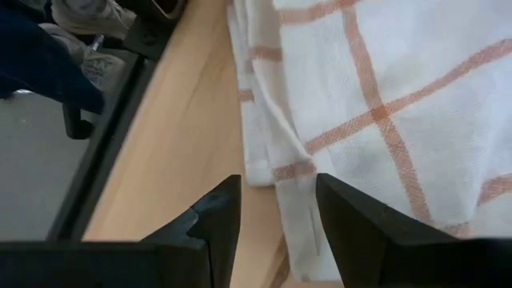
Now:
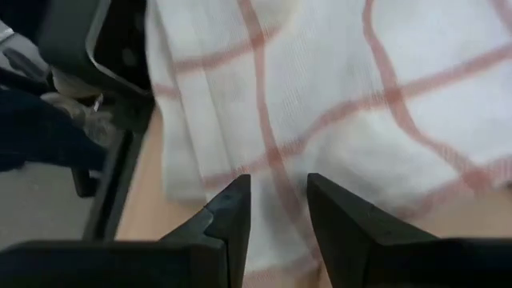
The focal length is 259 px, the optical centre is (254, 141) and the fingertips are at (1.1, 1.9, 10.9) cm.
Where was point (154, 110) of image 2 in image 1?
[174, 35]
